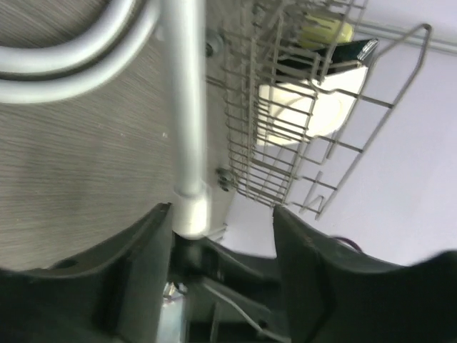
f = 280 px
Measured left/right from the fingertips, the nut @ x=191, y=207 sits 1.7 centimeters to the left.
